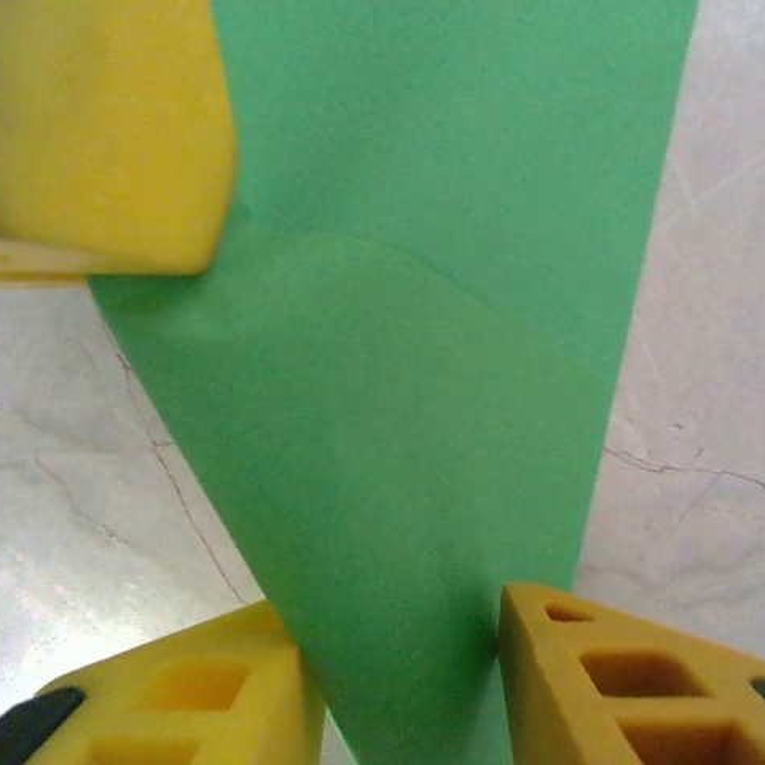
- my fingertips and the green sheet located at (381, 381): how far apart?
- 36mm
